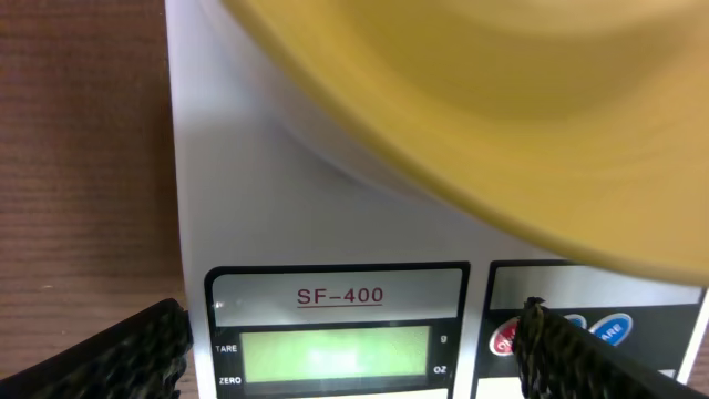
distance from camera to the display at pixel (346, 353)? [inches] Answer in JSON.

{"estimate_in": 3.9}

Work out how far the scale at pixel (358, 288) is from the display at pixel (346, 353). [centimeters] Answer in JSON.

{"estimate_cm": 2.0}

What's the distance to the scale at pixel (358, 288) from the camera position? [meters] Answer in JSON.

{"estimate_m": 0.093}

